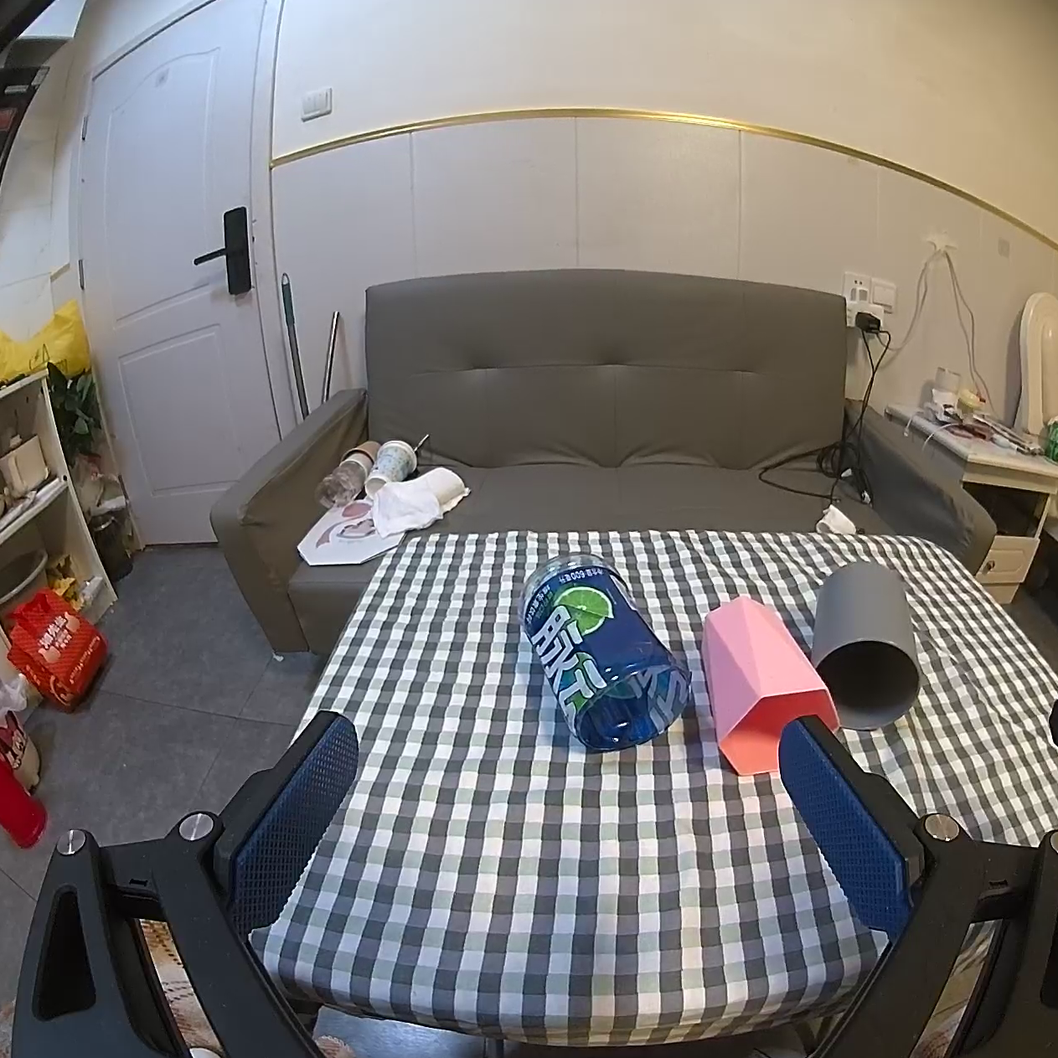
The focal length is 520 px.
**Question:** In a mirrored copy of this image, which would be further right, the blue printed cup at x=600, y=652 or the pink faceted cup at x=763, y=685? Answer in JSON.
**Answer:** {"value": "the blue printed cup"}

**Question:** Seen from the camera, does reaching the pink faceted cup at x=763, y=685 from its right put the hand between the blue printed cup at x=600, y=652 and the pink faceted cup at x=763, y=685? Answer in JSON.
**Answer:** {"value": "no"}

